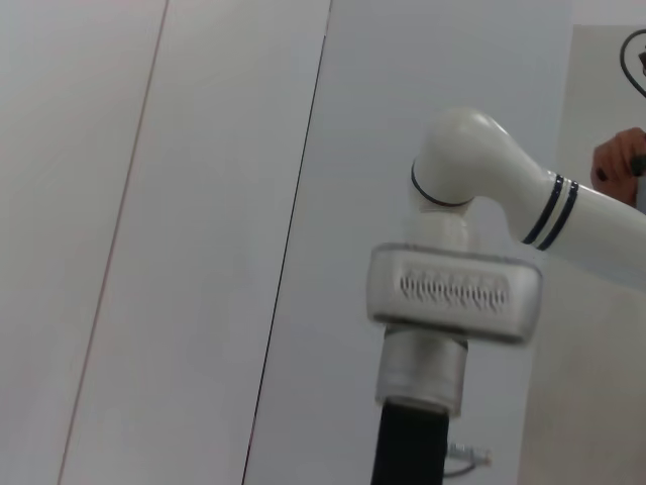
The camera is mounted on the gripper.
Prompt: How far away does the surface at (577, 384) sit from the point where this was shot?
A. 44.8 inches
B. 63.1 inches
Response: B

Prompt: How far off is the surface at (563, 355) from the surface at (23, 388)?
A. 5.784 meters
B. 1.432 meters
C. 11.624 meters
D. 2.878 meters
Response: B

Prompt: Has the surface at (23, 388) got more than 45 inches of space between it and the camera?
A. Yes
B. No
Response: B

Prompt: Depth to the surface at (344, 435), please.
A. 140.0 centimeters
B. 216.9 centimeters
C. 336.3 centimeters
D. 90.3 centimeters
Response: D

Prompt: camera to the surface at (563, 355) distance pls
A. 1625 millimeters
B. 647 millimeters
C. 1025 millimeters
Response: A

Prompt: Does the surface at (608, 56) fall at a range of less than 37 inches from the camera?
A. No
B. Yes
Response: A

